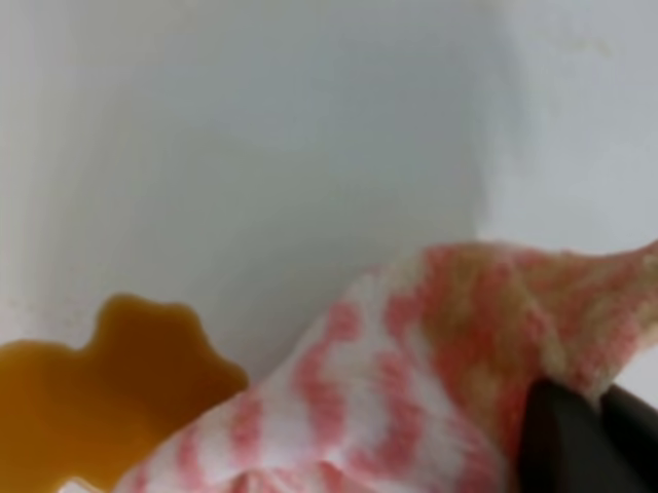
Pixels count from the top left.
What distance separates the spot at 80,16 from the camera? 18.2 centimetres
What distance separates the spot at 215,116 from the camera? 19.1 centimetres
What distance separates the spot at 595,23 from the camera? 20.9 centimetres
What distance separates the spot at 520,104 from the camera? 20.5 centimetres
What distance separates the spot at 47,32 from the camera? 18.5 centimetres
What distance separates the spot at 541,200 from the camera? 20.9 centimetres
